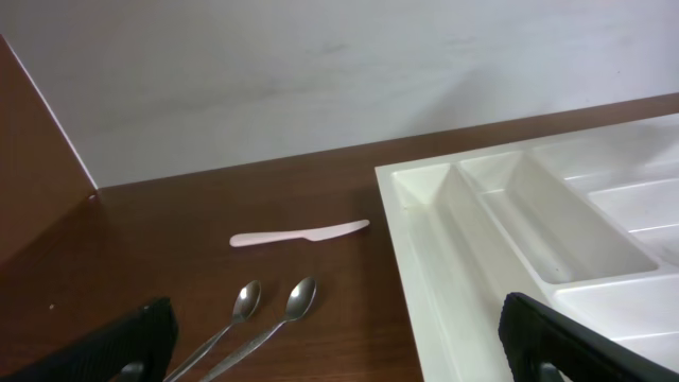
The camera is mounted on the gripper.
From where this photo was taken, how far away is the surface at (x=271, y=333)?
30.0cm
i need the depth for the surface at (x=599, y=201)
31.6cm
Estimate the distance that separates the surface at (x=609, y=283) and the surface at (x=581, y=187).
21.0cm
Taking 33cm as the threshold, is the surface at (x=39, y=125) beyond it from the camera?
yes
